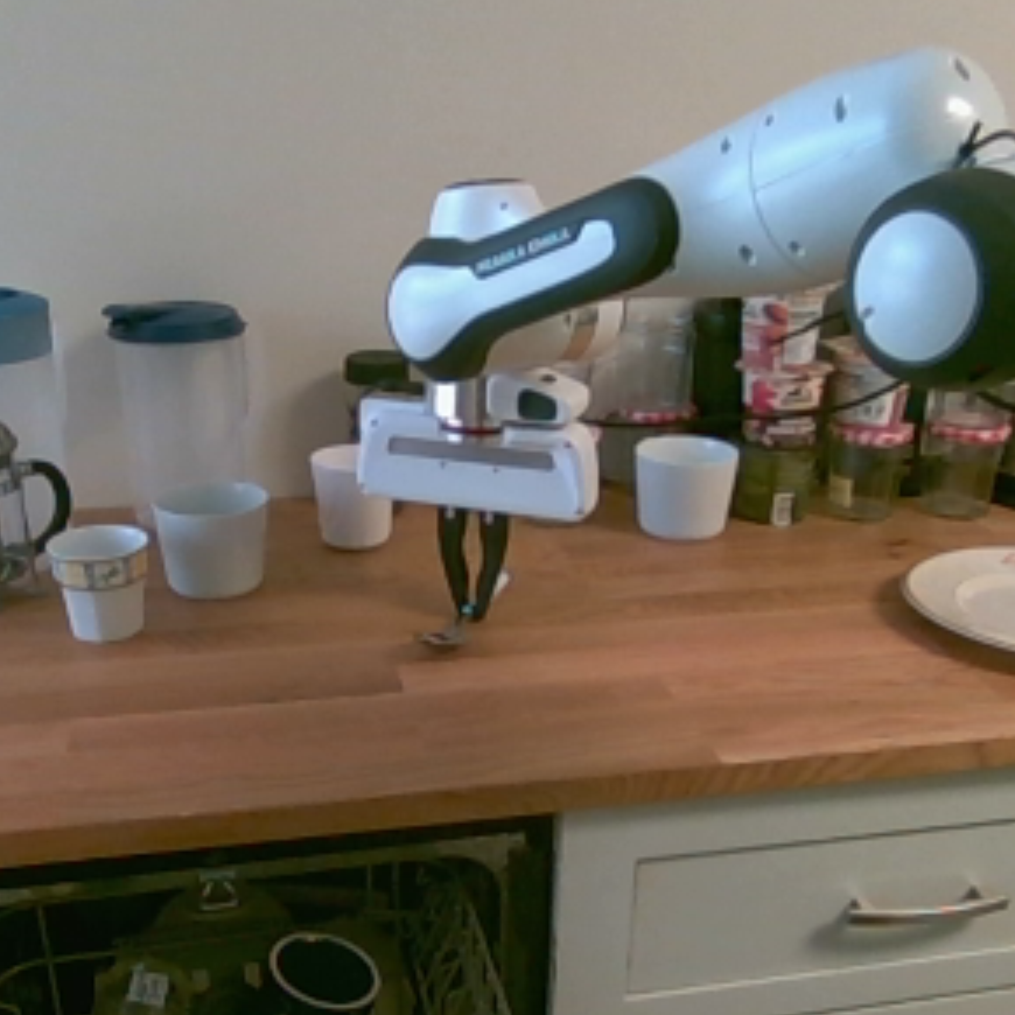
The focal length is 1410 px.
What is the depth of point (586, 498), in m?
1.10
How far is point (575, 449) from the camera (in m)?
1.09
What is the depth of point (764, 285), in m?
0.82
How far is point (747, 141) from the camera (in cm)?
78.7
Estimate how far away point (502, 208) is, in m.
1.02
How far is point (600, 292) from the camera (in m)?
0.85
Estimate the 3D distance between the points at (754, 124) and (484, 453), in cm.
38.7
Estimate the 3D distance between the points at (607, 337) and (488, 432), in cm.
13.6
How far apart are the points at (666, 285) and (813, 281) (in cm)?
8.4
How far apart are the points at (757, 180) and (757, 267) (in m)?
0.05
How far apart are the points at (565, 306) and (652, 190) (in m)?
0.09
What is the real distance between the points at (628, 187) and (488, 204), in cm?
22.8
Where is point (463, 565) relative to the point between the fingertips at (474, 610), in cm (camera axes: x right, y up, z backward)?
-0.9, 3.7, 2.4
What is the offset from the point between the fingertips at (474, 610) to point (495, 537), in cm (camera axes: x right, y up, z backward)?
1.6, 5.9, 4.4
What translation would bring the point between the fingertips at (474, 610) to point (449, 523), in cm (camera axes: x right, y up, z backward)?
-2.1, 7.1, 3.4
